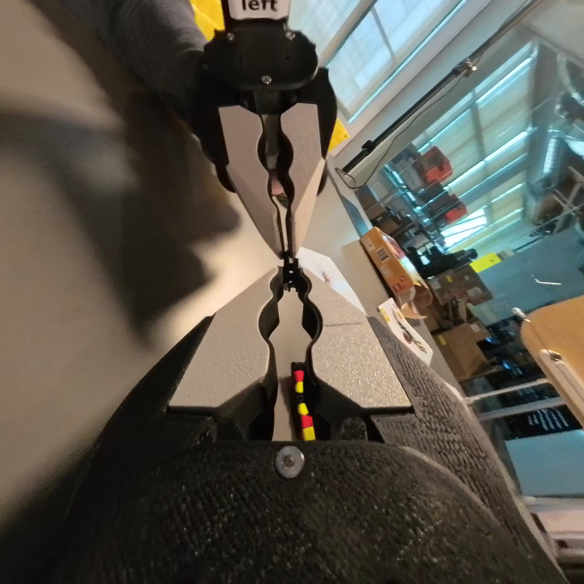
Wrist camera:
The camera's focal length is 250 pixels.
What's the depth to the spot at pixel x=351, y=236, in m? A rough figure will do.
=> 0.54
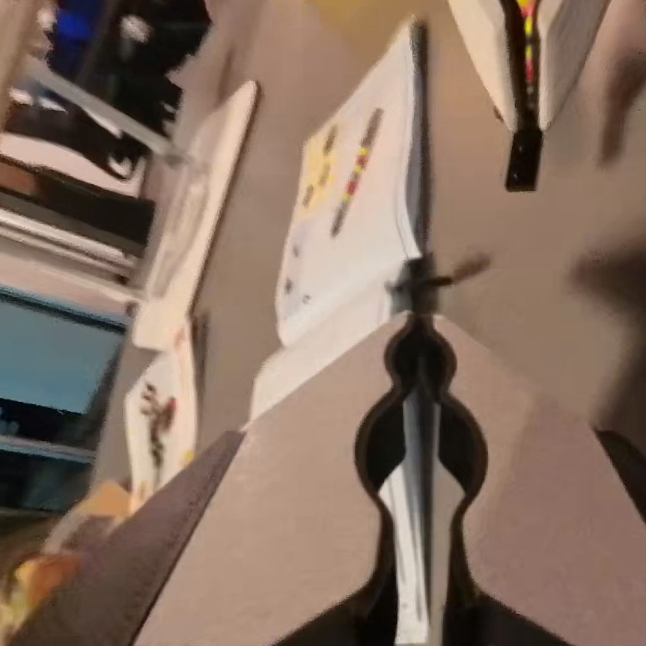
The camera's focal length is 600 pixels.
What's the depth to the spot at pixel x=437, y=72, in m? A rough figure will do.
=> 0.27
